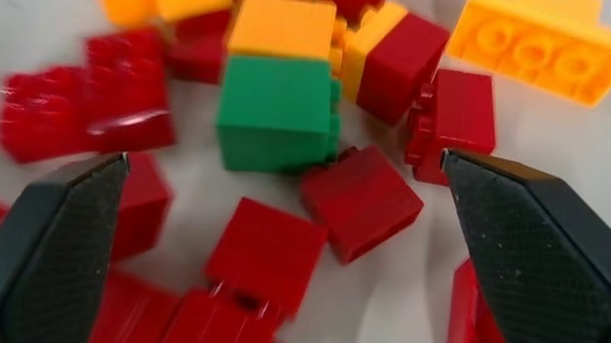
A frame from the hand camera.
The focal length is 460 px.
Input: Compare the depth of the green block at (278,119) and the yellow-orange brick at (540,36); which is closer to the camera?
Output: the green block
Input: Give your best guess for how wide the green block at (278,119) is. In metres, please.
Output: 0.039 metres
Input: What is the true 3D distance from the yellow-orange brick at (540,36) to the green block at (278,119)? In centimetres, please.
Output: 10.8 centimetres
